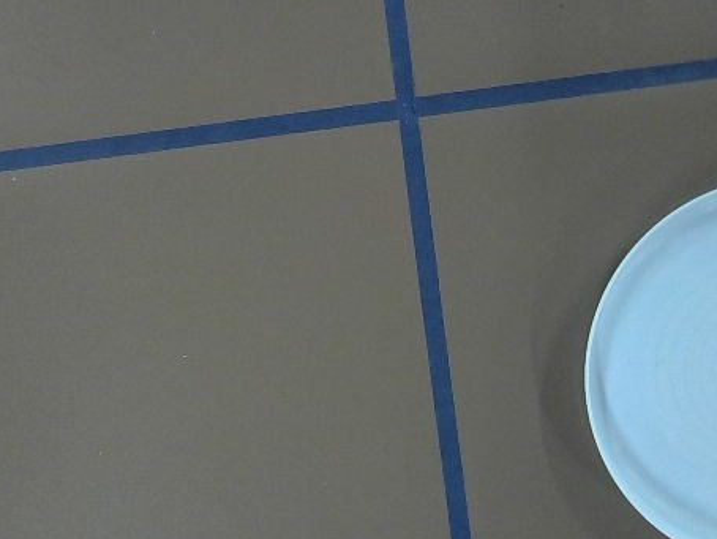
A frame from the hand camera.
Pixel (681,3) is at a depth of 37.1 cm.
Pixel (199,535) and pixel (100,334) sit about 11.5 cm from each other.
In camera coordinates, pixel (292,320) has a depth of 36.4 cm.
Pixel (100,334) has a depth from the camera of 36.1 cm.
